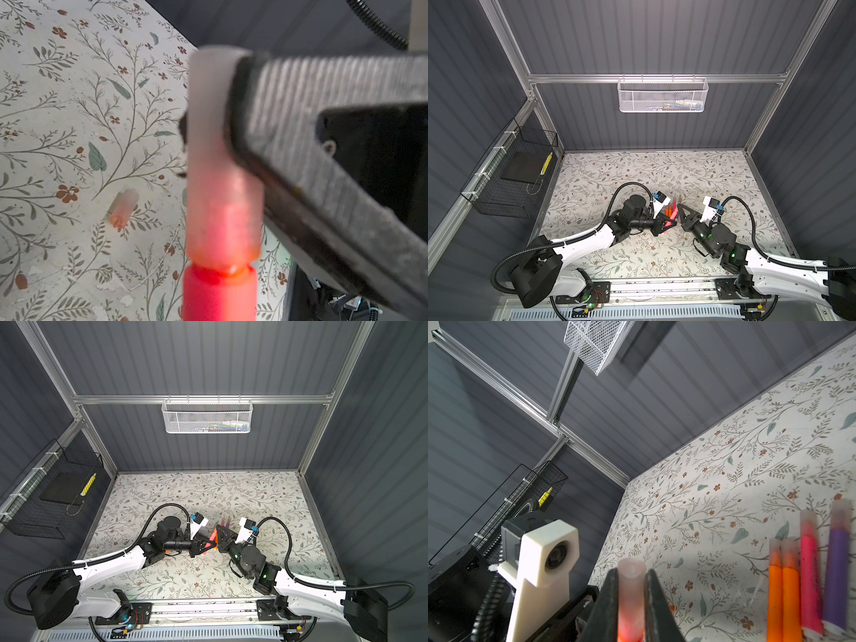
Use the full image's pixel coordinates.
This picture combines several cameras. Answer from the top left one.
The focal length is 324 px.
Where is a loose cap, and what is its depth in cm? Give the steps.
Position in the image: (122, 209)
Edge pixels: (113, 226), (132, 188)
Size in the image = √((132 - 113)² + (226 - 188)²) = 42 px
Actual size ≈ 3.9 cm
Distance from the camera = focal length × actual size / size in the image = 324 × 3.9 / 42 = 30.1 cm
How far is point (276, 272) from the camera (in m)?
0.39
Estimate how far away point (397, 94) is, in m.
0.06
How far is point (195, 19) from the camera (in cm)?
59.3
